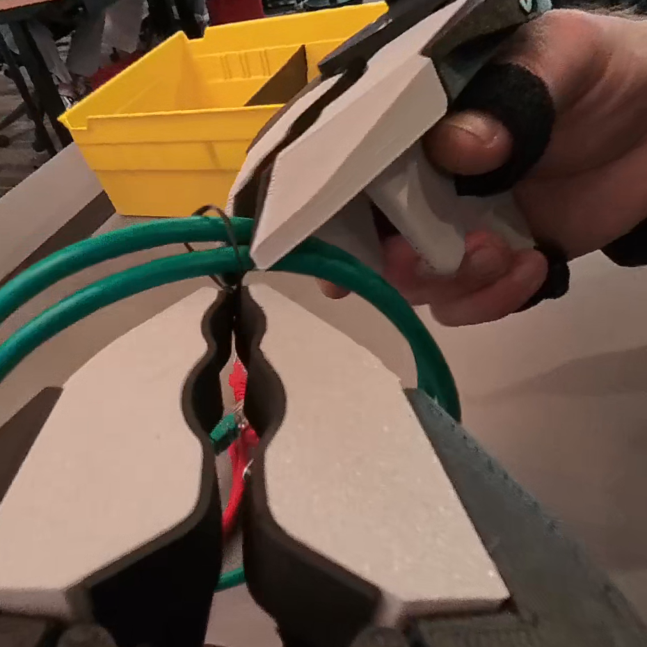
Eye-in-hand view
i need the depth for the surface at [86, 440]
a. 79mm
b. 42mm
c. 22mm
a.
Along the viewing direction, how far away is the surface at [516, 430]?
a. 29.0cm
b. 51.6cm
a.
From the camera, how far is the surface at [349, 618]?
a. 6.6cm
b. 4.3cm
a.
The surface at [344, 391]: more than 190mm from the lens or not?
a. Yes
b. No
b.
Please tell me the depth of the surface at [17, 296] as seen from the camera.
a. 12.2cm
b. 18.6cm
a.
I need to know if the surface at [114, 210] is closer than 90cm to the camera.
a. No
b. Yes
b.
